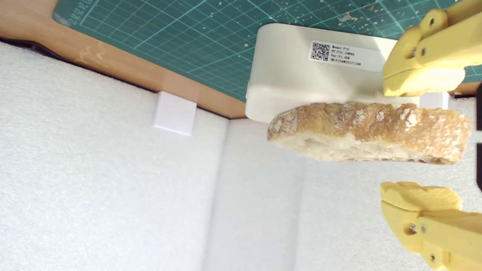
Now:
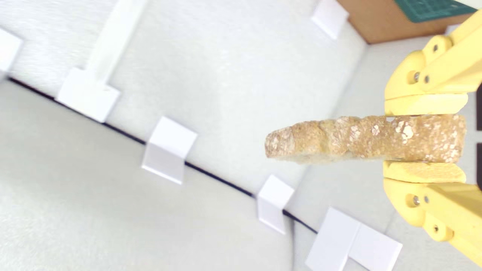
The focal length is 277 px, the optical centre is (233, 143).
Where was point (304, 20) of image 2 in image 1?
[153, 139]
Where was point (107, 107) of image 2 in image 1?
out of view
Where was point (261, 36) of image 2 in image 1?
[104, 183]
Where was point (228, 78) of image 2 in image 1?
[76, 252]
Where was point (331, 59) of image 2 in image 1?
[202, 160]
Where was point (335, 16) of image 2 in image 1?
[188, 118]
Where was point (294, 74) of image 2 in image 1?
[164, 197]
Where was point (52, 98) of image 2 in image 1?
out of view
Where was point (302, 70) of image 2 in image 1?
[172, 188]
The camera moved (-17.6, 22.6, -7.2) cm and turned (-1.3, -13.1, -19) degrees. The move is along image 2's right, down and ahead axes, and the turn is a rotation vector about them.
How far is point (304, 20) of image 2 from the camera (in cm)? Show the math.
Match in image 1: (153, 139)
Lens distortion: small
With the camera's turn undone = (153, 139) rotated by (1.3, 13.1, 19) degrees = (224, 118)
Parallax in y = 118 − 20 = 98 px
Pixels from centre = 118 − 143 = -25 px
Depth = (focal length × move down − pixels from centre × move ahead) / parallax = (277 × 22.6 − (-25) × (-7.2)) / 98 = (6260.2 − 180) / 98 = 6080.2 / 98 = 62.0 cm
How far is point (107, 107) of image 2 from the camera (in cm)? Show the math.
Match in image 1: out of view, so can't triangulate
Depth by eye ≈ 49.5 cm
